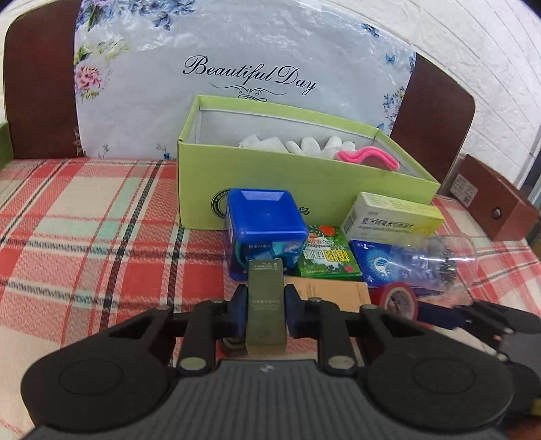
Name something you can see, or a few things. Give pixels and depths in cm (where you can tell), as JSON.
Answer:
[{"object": "small olive-grey box", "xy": [265, 288], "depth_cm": 14.0}, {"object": "blue square jar", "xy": [267, 224], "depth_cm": 17.9}, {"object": "open green cardboard box", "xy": [304, 175], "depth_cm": 20.9}, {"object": "clear glass", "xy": [439, 257]}]

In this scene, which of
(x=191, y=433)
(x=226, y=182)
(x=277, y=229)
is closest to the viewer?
(x=191, y=433)

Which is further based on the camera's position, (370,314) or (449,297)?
(449,297)

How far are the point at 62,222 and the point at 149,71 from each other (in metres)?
0.208

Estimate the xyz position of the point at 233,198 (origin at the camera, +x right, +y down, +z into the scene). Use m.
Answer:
(-0.026, -0.024, 0.192)

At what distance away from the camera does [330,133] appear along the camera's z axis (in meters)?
0.348

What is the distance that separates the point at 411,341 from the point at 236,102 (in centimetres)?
32.2

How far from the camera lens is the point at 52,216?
0.200 m

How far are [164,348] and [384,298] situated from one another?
174 millimetres

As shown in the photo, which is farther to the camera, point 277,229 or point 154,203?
point 154,203

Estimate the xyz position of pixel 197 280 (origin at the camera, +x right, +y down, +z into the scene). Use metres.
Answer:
(-0.056, 0.042, 0.197)

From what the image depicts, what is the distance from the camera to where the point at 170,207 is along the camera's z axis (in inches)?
9.89

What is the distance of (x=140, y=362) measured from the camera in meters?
0.056

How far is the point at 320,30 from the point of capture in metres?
0.246

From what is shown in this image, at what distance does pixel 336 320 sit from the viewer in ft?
0.273

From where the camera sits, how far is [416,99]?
1.076 feet

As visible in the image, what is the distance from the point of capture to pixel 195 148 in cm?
17.7

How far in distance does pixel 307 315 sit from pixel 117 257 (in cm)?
17.4
